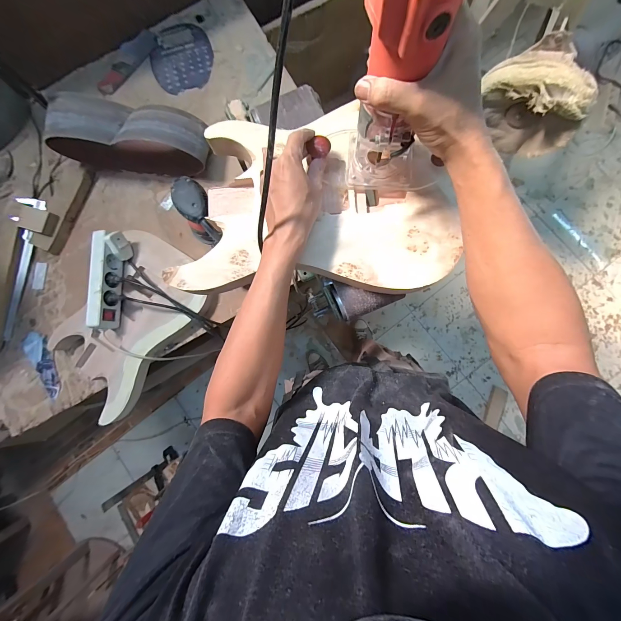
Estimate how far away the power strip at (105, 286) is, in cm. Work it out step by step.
Endpoints: (105, 231), (98, 330)
Actual span ≈ 23.7 cm
Span in the image = √((105 − 98)² + (330 − 231)²) = 99 px
Focal length ≈ 280 px
Depth = focal length × actual span ÷ span in the image = 280 × 23.7 ÷ 99 = 67.0 cm
